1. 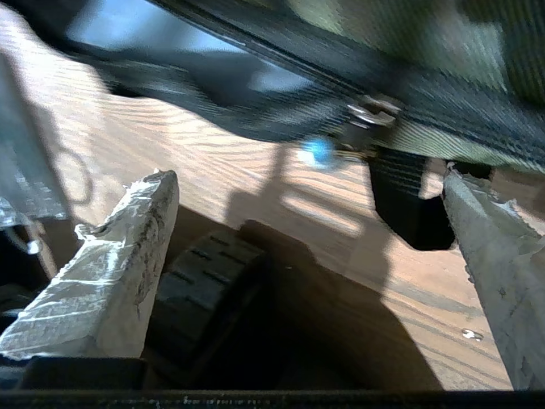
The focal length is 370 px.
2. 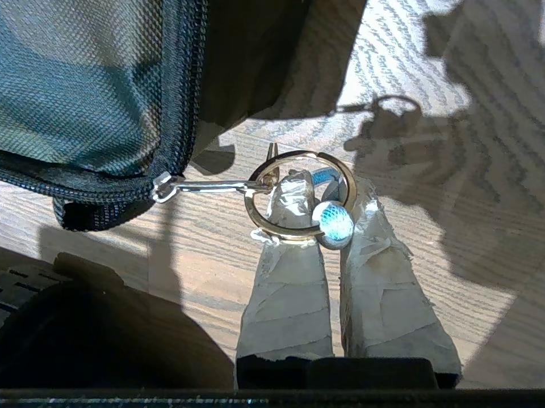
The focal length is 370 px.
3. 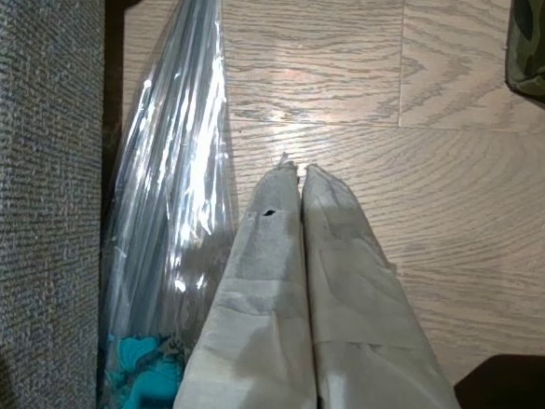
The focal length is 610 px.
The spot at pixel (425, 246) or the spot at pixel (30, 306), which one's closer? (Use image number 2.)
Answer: Out of the spot at pixel (30, 306) and the spot at pixel (425, 246), closest to the camera is the spot at pixel (425, 246).
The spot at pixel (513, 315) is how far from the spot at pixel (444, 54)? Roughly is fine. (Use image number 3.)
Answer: Straight-line distance, the spot at pixel (444, 54) to the spot at pixel (513, 315): 258 millimetres.
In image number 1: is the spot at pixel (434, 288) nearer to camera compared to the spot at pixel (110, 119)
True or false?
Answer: True.
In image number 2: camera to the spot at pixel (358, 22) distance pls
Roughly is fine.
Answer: The spot at pixel (358, 22) lies at roughly 233 millimetres from the camera.
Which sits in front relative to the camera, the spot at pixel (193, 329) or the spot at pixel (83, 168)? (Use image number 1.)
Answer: Comparing the spot at pixel (193, 329) and the spot at pixel (83, 168), the smaller distance from the camera belongs to the spot at pixel (193, 329).
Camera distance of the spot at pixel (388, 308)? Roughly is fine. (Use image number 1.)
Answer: The camera depth at the spot at pixel (388, 308) is 338 millimetres.
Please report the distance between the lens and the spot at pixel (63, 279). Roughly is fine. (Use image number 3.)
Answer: Measured from the camera, the spot at pixel (63, 279) is 364 millimetres away.
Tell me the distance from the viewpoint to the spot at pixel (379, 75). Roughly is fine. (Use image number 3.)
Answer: The distance between the lens and the spot at pixel (379, 75) is 582 millimetres.
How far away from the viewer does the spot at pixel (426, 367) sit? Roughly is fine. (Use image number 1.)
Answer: The spot at pixel (426, 367) sits 351 millimetres from the camera.
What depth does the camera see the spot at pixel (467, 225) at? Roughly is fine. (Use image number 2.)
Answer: The range from the camera to the spot at pixel (467, 225) is 273 millimetres.
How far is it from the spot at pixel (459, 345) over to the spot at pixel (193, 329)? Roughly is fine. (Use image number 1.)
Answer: In the real scene, the spot at pixel (459, 345) and the spot at pixel (193, 329) are separated by 230 millimetres, point to point.
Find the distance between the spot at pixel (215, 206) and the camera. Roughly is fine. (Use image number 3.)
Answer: The spot at pixel (215, 206) has a depth from the camera of 537 millimetres.
